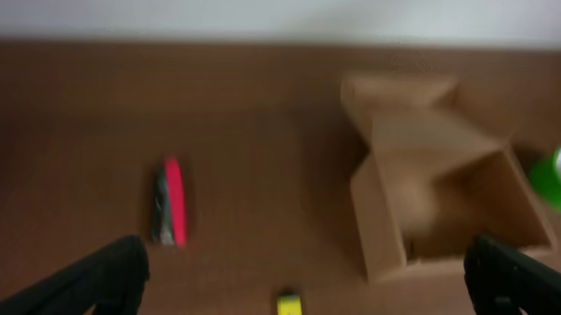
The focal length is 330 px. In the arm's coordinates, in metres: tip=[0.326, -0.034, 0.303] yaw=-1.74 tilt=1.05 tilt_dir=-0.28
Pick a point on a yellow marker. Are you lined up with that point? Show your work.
Yellow marker: pixel (293, 300)
Going straight down, the gripper lands: below the image
Gap right in the image ≈ 0.040 m
Gap up in the image ≈ 0.023 m
Image right, in the arm's axes = (cos(yaw), sin(yaw)) = (cos(-1.74), sin(-1.74)) = (-0.168, -0.986)
Image up, in the arm's axes = (-sin(yaw), cos(yaw)) = (0.986, -0.168)
Move = gap right × image right + gap up × image up = 0.040 × (-0.168, -0.986) + 0.023 × (0.986, -0.168) = (0.016, -0.043) m
Target = tip + move = (0.326, -0.034) + (0.016, -0.043) = (0.342, -0.077) m
Distance to move = √(0.016² + (-0.043)²) = 0.046 m
Lined up (within 0.02 m)? 0.046 ≥ 0.02, so no
